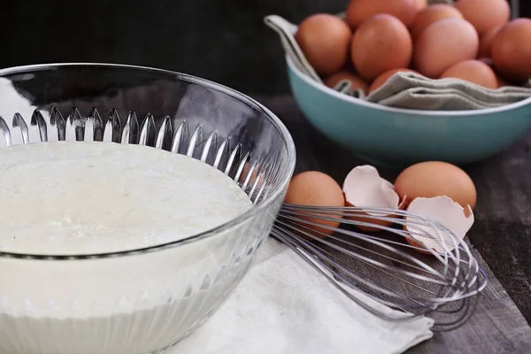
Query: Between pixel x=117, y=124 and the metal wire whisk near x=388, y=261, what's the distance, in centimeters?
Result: 20.7 cm
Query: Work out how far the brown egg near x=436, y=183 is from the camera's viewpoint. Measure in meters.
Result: 0.769 m
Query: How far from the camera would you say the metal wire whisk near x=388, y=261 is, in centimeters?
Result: 74.3 cm
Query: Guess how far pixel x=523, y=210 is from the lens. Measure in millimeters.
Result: 816 mm
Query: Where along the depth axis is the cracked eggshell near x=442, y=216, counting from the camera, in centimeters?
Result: 75.1 cm
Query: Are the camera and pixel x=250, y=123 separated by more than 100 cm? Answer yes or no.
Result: No
